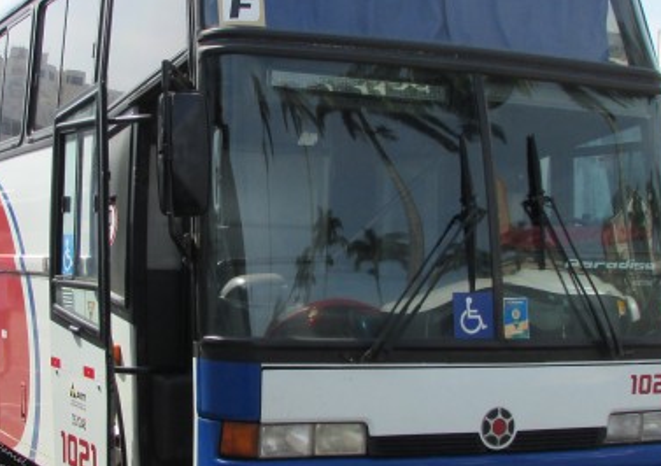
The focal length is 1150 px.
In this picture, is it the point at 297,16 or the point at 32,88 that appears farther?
the point at 32,88

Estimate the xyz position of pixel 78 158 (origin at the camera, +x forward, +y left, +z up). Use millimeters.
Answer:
(6292, 1387, 409)

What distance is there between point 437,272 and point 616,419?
1198mm

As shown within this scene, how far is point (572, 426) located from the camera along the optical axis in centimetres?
540

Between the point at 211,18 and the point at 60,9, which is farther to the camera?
the point at 60,9

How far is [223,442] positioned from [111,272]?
137 cm

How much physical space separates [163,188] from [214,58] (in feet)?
2.18

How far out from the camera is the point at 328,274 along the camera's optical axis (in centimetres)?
501

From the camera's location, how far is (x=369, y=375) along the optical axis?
496cm

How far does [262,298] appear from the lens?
16.2 ft

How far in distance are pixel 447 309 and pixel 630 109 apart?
1578 millimetres

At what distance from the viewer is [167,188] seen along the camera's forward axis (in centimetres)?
475

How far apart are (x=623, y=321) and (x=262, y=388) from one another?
1851 mm

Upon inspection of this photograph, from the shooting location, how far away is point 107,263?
557 cm

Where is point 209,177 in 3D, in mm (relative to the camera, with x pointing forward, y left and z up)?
(4849, 510, 233)

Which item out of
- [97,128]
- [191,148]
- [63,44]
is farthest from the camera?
[63,44]

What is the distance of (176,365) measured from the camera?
561 centimetres

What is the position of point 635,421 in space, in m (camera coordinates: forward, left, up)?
(5.60, -1.46, -0.90)

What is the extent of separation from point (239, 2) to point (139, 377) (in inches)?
73.3

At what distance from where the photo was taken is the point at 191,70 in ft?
16.8

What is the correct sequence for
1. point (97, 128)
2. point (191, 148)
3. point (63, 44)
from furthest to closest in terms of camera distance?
1. point (63, 44)
2. point (97, 128)
3. point (191, 148)

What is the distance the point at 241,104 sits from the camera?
5030mm

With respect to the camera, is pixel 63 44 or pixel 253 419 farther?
pixel 63 44
